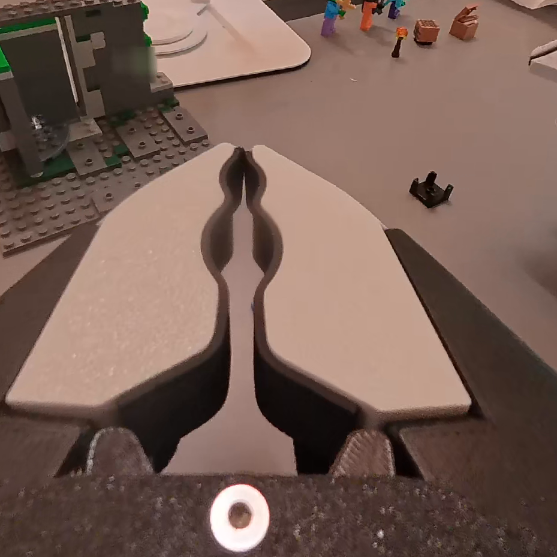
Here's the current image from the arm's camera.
Prompt: Seen from the camera, which is farther off, the surface at (515, 237) or the surface at (249, 98)?
Response: The surface at (249, 98) is further away.

Prompt: Between the surface at (354, 545) and the surface at (515, 237), how far is it? Use cm.
Response: Looks like 25.1cm.

Prompt: Guess how far the surface at (165, 247) is from the lens. Use cm.
Response: It's 8.9cm away.

